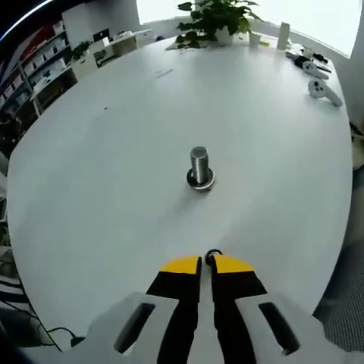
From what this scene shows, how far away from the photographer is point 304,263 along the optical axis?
14.4 centimetres

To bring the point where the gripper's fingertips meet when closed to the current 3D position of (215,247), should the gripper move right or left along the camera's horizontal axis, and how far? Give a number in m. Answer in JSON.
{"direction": "right", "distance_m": 0.026}

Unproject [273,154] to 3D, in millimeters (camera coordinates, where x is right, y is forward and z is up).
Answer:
(149, 231, 47)

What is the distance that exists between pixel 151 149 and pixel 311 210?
0.276 metres

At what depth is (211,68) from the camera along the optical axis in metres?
0.424

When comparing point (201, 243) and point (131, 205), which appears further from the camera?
point (131, 205)

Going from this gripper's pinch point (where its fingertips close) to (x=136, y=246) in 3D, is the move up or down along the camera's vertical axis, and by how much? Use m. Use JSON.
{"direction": "down", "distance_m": 0.031}

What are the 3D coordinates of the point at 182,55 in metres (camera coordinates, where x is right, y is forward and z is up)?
(-0.020, 0.545, 0.558)

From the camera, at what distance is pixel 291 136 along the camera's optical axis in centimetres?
24.6

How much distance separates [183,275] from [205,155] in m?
0.120

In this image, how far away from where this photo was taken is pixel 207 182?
207mm

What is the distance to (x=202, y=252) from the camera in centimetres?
17.9

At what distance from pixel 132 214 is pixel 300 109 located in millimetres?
425

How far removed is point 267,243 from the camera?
17.0cm

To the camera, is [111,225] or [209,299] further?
[111,225]

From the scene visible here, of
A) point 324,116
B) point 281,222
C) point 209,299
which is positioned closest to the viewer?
point 209,299

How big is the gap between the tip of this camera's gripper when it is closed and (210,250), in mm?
63

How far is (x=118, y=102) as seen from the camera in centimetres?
38.0

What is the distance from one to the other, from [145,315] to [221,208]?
0.562ft

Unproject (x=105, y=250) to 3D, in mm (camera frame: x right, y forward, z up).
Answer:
(-113, 196, -95)

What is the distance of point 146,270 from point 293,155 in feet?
0.942

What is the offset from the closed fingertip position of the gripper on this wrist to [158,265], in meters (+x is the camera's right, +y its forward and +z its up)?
(-0.046, 0.056, -0.050)

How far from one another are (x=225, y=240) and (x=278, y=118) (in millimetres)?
273

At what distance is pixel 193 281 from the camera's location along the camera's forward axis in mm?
68

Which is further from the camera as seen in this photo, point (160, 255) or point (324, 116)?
point (324, 116)

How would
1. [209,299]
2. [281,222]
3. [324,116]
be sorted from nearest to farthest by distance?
[209,299]
[281,222]
[324,116]

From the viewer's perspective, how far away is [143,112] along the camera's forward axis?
0.331 metres
